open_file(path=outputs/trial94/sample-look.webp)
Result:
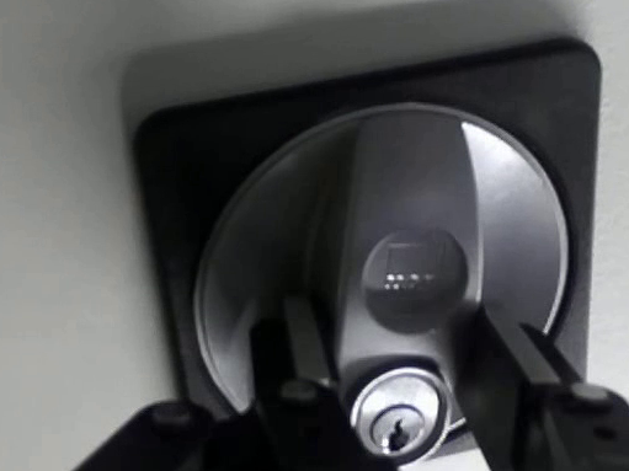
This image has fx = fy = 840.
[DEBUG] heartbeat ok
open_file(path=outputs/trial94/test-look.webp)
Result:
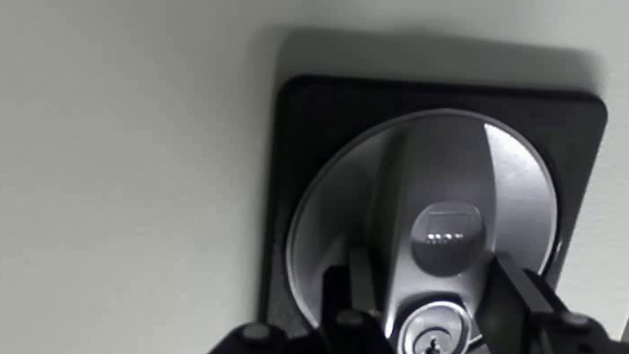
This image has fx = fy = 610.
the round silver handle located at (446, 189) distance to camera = 15.3cm
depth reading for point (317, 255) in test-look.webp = 16.4cm
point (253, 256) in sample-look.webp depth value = 16.1cm
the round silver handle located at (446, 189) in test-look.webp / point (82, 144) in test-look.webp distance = 9.0cm
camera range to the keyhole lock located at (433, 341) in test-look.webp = 16.0cm
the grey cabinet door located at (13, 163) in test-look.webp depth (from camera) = 14.6cm
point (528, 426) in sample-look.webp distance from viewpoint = 13.6cm
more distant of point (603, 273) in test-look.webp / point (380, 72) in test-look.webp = Point (603, 273) in test-look.webp
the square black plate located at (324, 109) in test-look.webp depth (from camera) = 15.0cm
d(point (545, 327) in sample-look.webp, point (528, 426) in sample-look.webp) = 5.1cm
